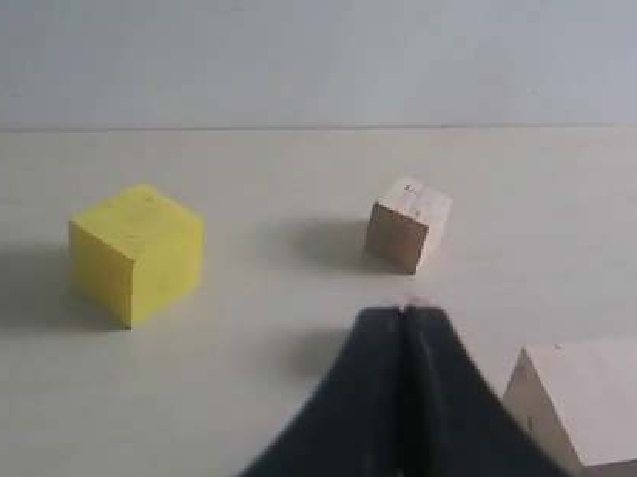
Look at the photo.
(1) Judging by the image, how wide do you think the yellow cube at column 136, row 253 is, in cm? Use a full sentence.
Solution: The width of the yellow cube at column 136, row 253 is 9.4 cm.
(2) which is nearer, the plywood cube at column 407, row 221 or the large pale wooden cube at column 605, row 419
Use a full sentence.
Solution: Between the plywood cube at column 407, row 221 and the large pale wooden cube at column 605, row 419, the lens is nearest to the large pale wooden cube.
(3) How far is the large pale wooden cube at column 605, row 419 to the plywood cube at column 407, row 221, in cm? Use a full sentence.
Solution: The vector from the large pale wooden cube at column 605, row 419 to the plywood cube at column 407, row 221 has a length of 22.0 cm.
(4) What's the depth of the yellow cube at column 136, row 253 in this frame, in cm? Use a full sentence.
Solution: The distance from the camera to the yellow cube at column 136, row 253 is 47.4 cm.
